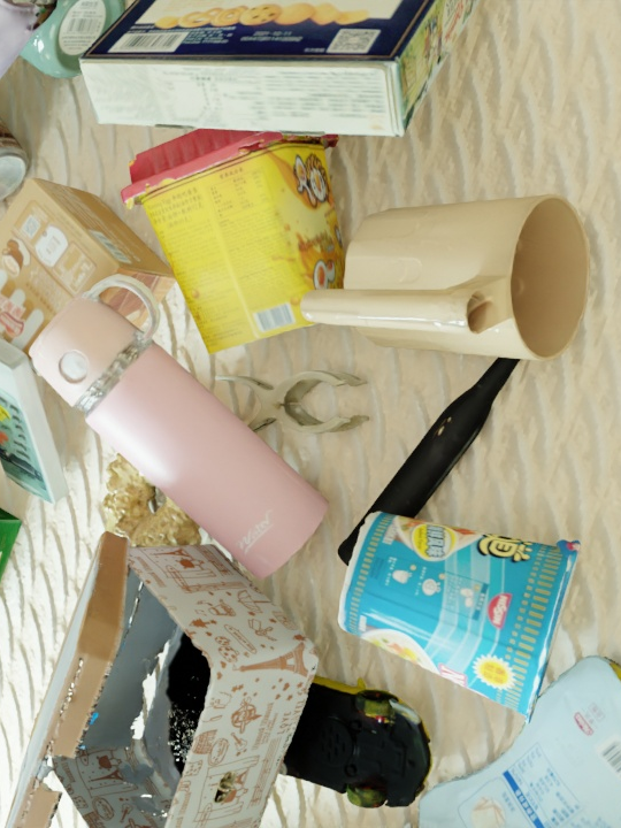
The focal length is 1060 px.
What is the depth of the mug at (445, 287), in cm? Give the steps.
Opposite edges: (305, 295), (587, 295)
Real size across the view ≈ 14.9 cm
Size in pixels = 587 - 305 = 282 px
Distance from the camera = focal length × real size / size in pixels = 1060 × 14.9 / 282 = 56.0 cm
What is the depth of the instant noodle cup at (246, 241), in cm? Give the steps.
Opposite edges: (213, 130), (213, 353)
Real size across the view ≈ 13.4 cm
Size in pixels = 353 - 130 = 223 px
Distance from the camera = focal length × real size / size in pixels = 1060 × 13.4 / 223 = 63.7 cm
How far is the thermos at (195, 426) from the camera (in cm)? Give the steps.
Opposite edges: (68, 302), (296, 553)
Real size across the view ≈ 20.4 cm
Size in pixels = √((296 - 68)² + (553 - 302)²) = 339 px
Distance from the camera = focal length × real size / size in pixels = 1060 × 20.4 / 339 = 63.8 cm
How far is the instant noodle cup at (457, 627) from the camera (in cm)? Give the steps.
Opposite edges: (347, 566), (556, 626)
Real size across the view ≈ 11.8 cm
Size in pixels = √((556 - 347)² + (626 - 566)²) = 217 px
Distance from the camera = focal length × real size / size in pixels = 1060 × 11.8 / 217 = 57.6 cm
